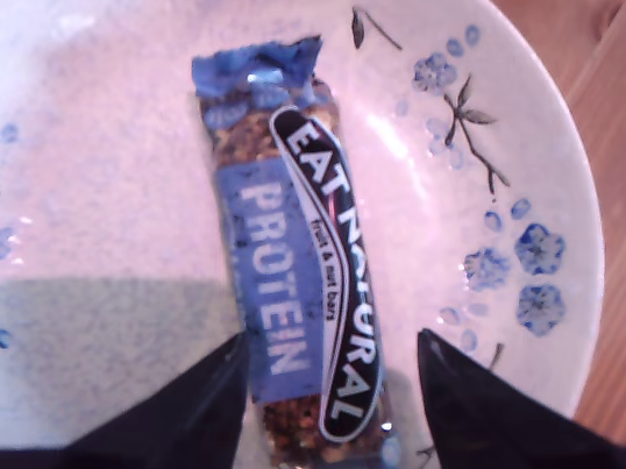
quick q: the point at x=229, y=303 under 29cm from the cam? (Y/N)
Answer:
Y
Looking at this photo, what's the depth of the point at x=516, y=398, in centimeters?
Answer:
approximately 9.3cm
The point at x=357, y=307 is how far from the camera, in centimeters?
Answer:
approximately 14.6cm
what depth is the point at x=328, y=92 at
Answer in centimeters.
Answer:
approximately 16.0cm
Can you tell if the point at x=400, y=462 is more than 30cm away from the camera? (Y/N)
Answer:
N
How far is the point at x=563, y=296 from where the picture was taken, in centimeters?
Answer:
approximately 15.4cm
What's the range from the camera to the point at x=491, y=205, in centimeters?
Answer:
approximately 17.0cm
